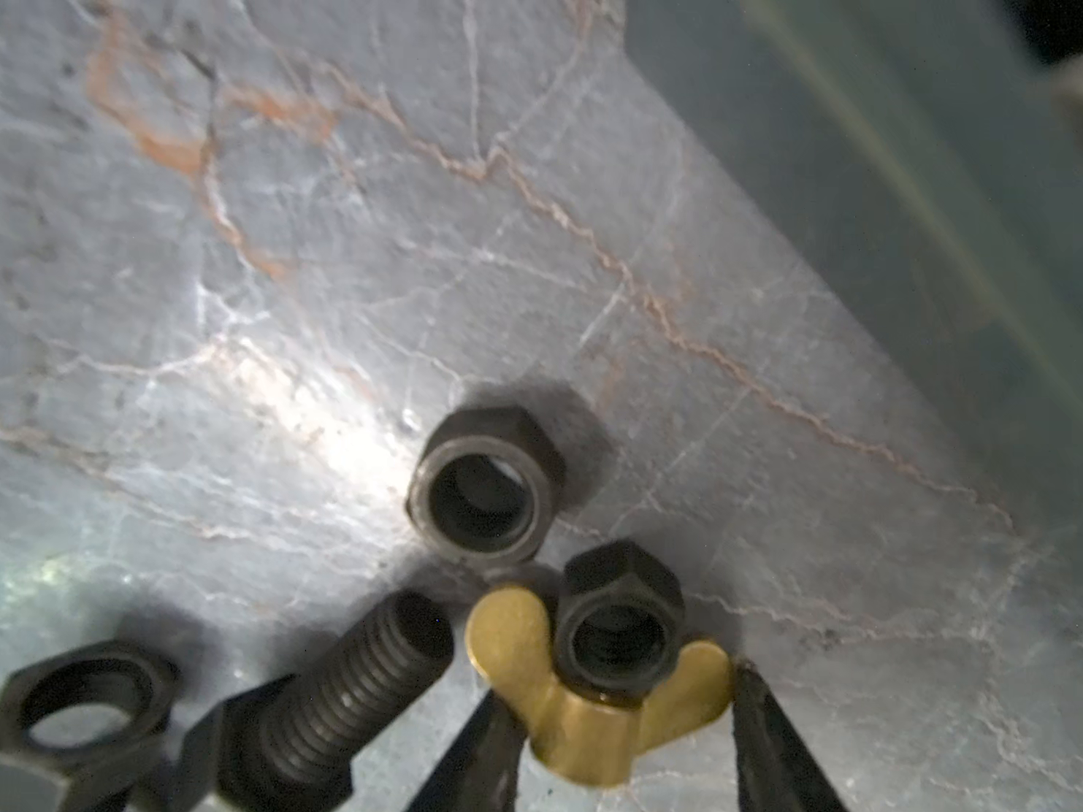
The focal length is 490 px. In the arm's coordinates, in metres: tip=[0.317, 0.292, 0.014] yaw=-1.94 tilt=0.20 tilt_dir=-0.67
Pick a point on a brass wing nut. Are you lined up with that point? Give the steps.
Brass wing nut: at (588, 732)
Spot straight below the gripper: (640, 711)
Error right in the picture ≈ -0.009 m
Error up in the picture ≈ 0.005 m, ignoring height (the point only appears below the landing spot because of the viewpoint)
Picture right, in the arm's axes = (cos(yaw), sin(yaw)) = (cos(-1.94), sin(-1.94)) = (-0.361, -0.933)
Picture up, in the arm's axes = (-sin(yaw), cos(yaw)) = (0.933, -0.361)
Move = error right * picture right + error up * picture up = -0.009 * (-0.361, -0.933) + 0.005 * (0.933, -0.361) = (0.008, 0.007) m
Target = tip + move = (0.317, 0.292) + (0.008, 0.007) = (0.325, 0.299) m
Length of the move = sqrt(0.008^2 + 0.007^2) = 0.011 m
Lined up (within 0.02 m)? 0.011 < 0.02, so yes
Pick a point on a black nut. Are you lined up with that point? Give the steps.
Black nut: at (617, 637)
Spot straight below the gripper: (640, 711)
Error right in the picture ≈ -0.004 m
Error up in the picture ≈ 0.017 m
Picture right, in the arm's axes = (cos(yaw), sin(yaw)) = (cos(-1.94), sin(-1.94)) = (-0.361, -0.933)
Picture up, in the arm's axes = (-sin(yaw), cos(yaw)) = (0.933, -0.361)
Move = error right * picture right + error up * picture up = -0.004 * (-0.361, -0.933) + 0.017 * (0.933, -0.361) = (0.017, -0.002) m
Target = tip + move = (0.317, 0.292) + (0.017, -0.002) = (0.334, 0.290) m
Length of the move = sqrt(0.017^2 + (-0.002)^2) = 0.017 m
Lined up (within 0.02 m)? 0.017 < 0.02, so yes
